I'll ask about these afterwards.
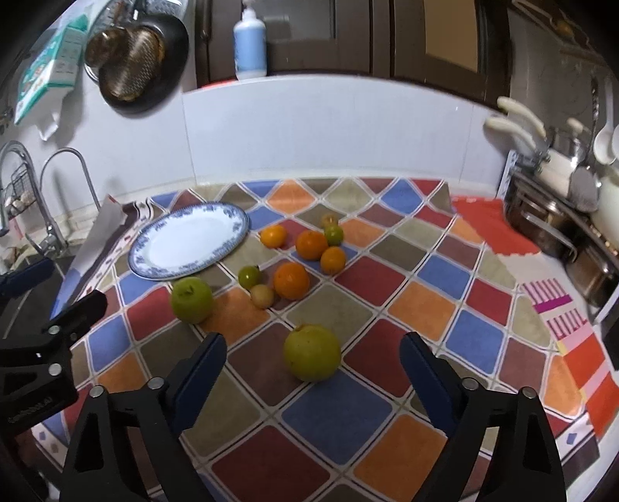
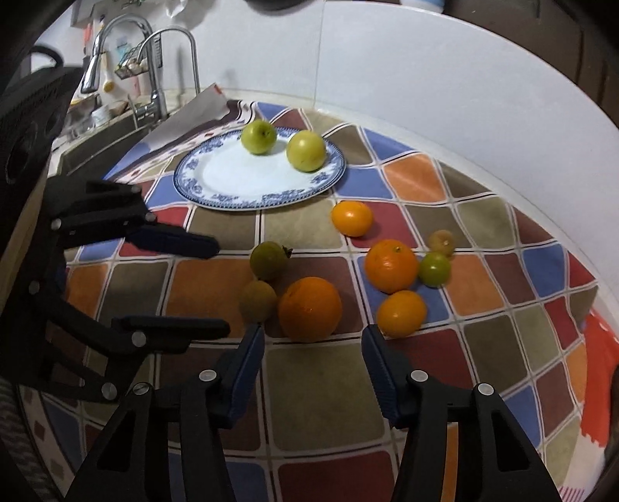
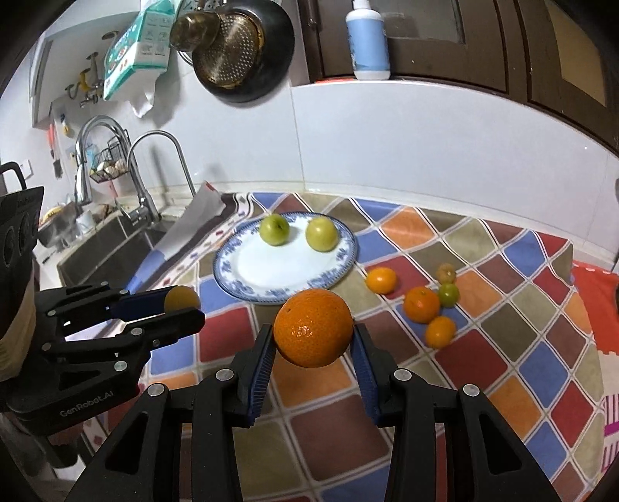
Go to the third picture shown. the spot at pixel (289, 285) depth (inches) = 12.1
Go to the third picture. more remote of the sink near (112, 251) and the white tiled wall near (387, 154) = sink
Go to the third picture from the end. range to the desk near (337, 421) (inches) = 6.5
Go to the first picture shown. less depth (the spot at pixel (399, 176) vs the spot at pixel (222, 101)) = spot at pixel (222, 101)
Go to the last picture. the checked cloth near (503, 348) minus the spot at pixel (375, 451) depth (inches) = 1.7
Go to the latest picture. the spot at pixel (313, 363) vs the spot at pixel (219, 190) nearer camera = spot at pixel (313, 363)
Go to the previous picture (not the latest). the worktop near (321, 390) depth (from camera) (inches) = 5.3
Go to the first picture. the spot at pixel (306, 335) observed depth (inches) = 7.2
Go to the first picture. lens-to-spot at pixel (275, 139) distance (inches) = 15.8
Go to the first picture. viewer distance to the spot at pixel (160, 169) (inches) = 16.2
